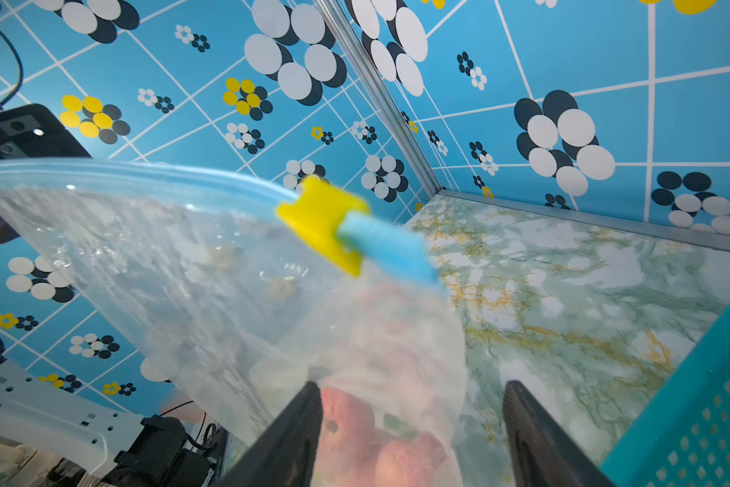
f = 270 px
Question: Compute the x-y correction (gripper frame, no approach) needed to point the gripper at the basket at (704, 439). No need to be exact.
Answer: 0.17 meters to the right; 0.08 meters down

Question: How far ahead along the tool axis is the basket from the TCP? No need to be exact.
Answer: ~0.03 meters

